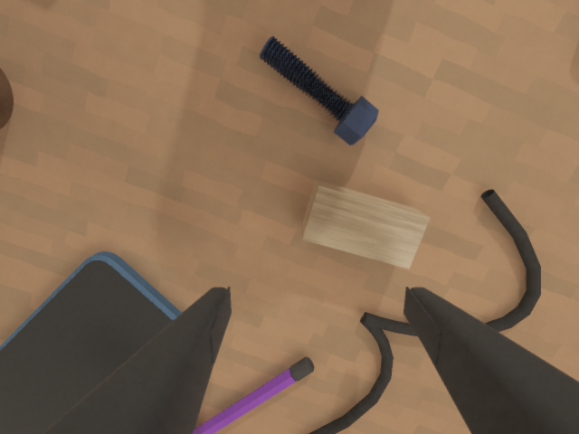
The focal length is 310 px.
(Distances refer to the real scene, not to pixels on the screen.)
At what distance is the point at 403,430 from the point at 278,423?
7.2 centimetres

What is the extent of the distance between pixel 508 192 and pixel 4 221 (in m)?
0.238

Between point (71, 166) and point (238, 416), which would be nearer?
point (71, 166)

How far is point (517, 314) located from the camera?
15.2 centimetres

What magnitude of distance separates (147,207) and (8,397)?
13.2 centimetres

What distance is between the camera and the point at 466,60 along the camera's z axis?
12.8 centimetres

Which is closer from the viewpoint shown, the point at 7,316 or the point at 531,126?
the point at 531,126

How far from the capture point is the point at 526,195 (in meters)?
0.142

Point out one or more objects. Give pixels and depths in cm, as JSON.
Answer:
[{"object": "phone", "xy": [77, 341], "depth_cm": 15.5}, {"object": "block", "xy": [363, 224], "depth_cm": 12.7}, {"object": "bolt", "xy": [304, 79], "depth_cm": 12.0}, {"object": "pencil", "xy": [257, 397], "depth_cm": 16.3}]

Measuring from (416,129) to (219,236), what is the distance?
102mm

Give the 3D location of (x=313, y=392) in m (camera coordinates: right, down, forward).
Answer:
(0.013, 0.097, 0.171)

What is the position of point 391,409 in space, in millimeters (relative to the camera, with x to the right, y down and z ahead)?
(57, 108, 173)

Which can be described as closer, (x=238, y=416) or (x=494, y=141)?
(x=494, y=141)

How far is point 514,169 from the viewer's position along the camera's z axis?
13.9cm

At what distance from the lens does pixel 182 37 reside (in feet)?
0.418

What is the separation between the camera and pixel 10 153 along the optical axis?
5.52 inches

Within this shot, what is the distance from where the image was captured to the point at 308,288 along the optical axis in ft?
0.509

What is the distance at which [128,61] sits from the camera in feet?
0.427
